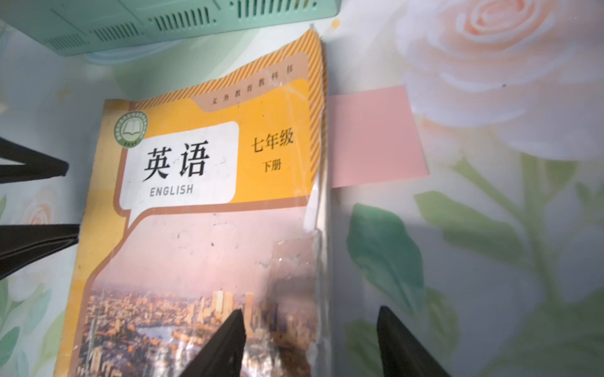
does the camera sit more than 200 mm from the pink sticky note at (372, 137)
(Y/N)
N
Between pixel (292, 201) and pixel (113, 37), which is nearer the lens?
Pixel (292, 201)
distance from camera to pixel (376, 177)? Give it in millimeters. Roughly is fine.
114 mm
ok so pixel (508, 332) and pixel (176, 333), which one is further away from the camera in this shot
Pixel (176, 333)
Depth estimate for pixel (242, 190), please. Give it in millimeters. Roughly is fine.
126 mm
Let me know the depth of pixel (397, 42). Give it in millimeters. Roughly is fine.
126 mm
